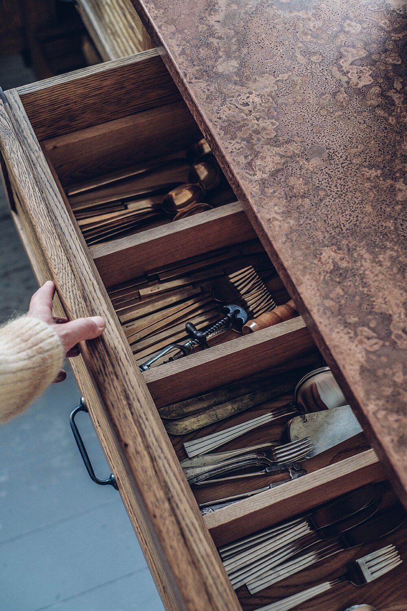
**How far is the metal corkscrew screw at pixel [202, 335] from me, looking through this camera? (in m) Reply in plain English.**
In this image, the depth of the metal corkscrew screw at pixel [202, 335] is roughly 0.92 m.

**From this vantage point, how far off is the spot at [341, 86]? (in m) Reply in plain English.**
The distance between the lens and the spot at [341, 86] is 0.81 m.

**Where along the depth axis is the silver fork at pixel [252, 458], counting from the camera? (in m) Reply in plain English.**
The z-distance from the camera to the silver fork at pixel [252, 458] is 0.88 m.

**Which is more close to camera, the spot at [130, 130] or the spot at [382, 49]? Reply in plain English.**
When the spot at [130, 130] and the spot at [382, 49] are compared by distance to the camera, the closer is the spot at [382, 49].

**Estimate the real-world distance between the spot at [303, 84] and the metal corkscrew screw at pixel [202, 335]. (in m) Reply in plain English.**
The Euclidean distance from the spot at [303, 84] to the metal corkscrew screw at pixel [202, 335] measures 0.33 m.

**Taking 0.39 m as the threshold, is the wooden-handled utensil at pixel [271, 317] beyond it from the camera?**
Yes

